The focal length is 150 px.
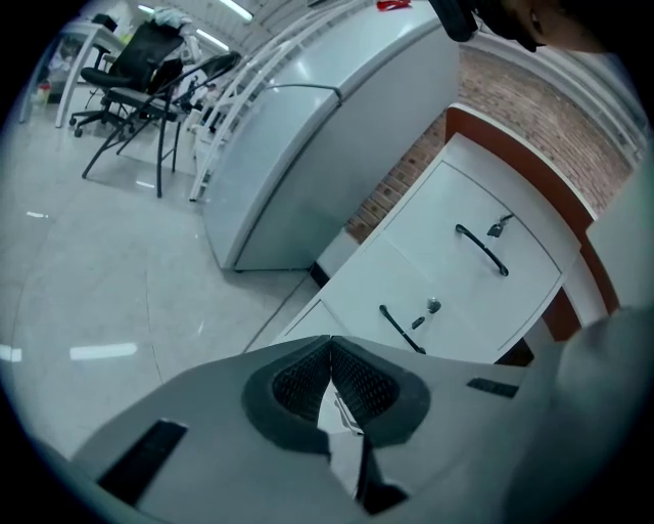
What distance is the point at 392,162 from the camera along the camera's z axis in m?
0.658

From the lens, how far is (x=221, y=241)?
1.545ft

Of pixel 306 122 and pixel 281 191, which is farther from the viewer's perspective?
pixel 281 191

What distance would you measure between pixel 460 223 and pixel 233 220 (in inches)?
22.18

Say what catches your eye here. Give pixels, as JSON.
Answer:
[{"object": "glossy floor", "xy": [93, 275]}]

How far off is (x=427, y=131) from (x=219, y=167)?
1.134 m

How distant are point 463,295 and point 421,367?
0.730ft

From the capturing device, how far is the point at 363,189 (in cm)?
68.5

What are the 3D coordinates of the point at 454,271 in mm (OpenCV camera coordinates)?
(198, 18, 205)

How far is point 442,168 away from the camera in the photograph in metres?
0.215

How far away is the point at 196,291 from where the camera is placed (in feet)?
1.264

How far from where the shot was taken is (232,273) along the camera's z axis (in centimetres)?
53.9

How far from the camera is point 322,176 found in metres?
0.475

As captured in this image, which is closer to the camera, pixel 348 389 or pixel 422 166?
pixel 348 389

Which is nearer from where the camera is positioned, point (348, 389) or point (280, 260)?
point (348, 389)

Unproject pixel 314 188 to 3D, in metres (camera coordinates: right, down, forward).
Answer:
(-0.050, -0.242, 0.494)

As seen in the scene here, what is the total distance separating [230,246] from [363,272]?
40.9cm

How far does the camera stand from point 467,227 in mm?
196
